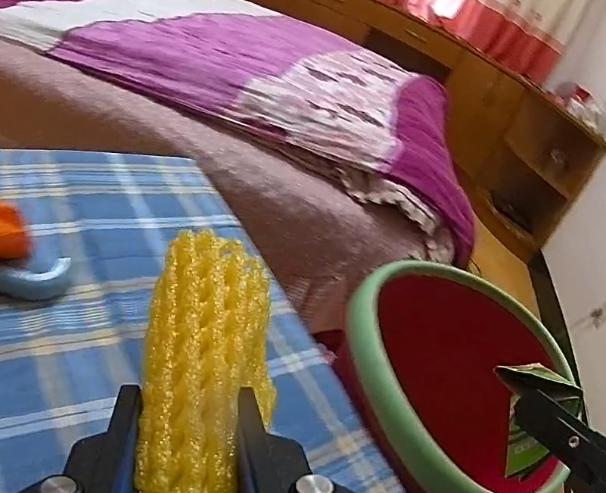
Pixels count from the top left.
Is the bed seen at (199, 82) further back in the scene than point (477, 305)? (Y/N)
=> Y.
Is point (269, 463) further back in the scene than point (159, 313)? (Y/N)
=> N.
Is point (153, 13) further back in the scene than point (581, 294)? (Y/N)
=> N.
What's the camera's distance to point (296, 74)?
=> 111.1 cm.
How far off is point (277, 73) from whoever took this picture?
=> 105.2 cm.
